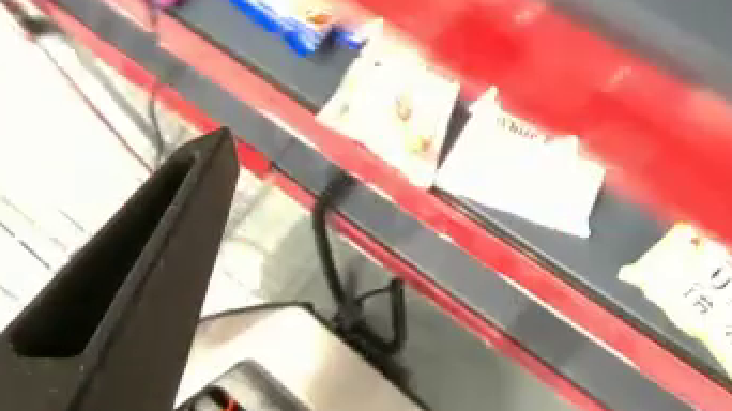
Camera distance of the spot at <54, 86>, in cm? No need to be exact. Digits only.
141
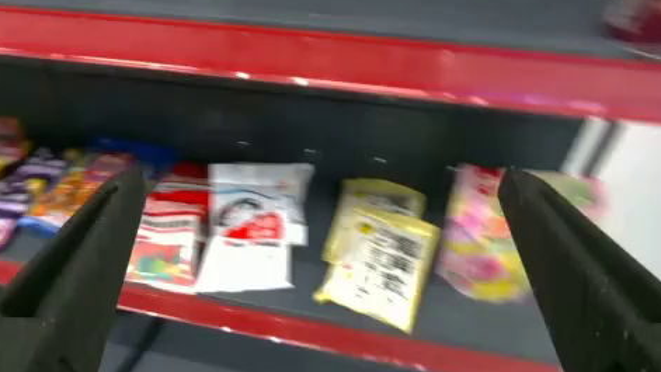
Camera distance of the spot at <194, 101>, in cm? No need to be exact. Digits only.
79
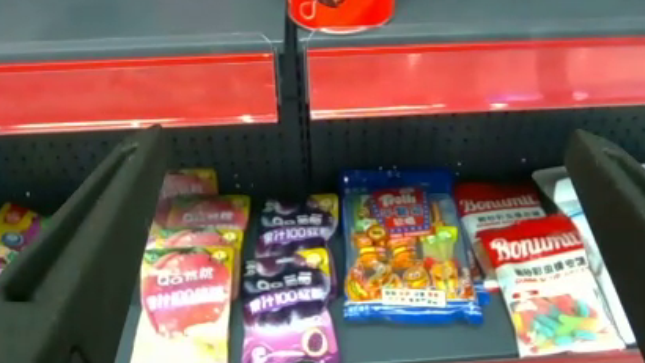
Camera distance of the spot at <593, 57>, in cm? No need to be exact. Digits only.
29
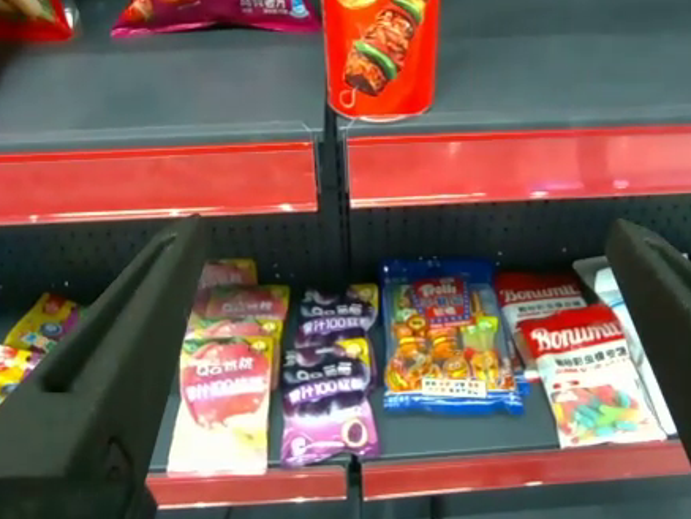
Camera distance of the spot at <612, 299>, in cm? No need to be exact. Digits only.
66
